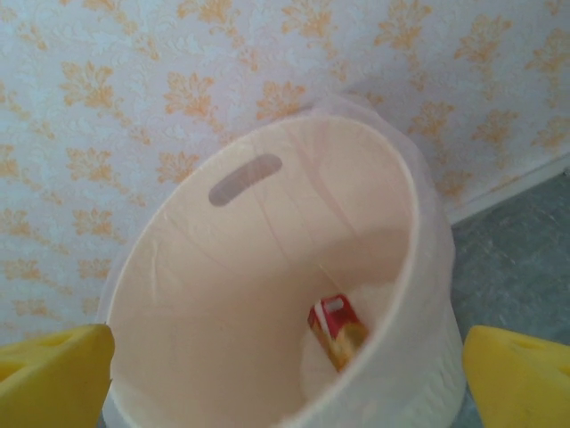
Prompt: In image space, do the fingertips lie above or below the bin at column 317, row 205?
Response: below

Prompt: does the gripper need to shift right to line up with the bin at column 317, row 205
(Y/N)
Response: Y

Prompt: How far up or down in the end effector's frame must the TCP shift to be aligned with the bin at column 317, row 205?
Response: down 9.7 cm

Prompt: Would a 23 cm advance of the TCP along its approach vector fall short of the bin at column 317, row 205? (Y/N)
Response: Y

